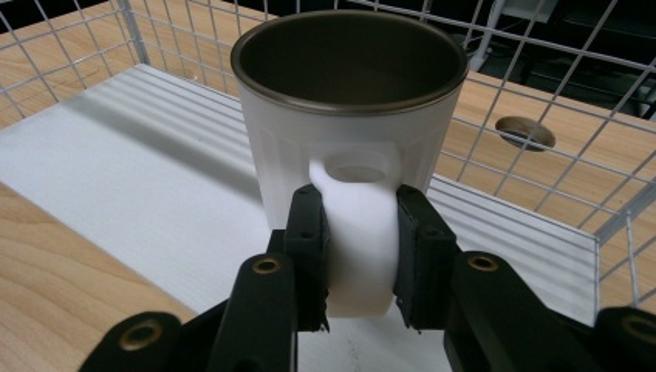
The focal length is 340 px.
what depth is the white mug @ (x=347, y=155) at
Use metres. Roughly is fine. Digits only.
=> 0.09
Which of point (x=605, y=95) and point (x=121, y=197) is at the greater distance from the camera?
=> point (x=605, y=95)
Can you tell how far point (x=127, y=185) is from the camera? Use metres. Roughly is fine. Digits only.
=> 0.21
